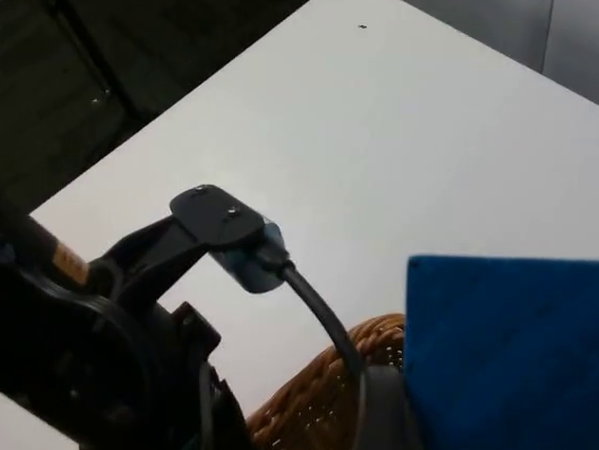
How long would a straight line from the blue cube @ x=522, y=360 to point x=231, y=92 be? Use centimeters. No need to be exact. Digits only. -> 61
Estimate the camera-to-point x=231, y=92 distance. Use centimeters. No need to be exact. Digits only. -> 69
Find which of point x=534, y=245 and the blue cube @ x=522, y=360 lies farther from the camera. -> point x=534, y=245
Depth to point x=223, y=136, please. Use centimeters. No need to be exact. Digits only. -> 65
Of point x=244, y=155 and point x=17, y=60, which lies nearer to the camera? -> point x=244, y=155
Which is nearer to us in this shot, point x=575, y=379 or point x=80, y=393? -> point x=575, y=379
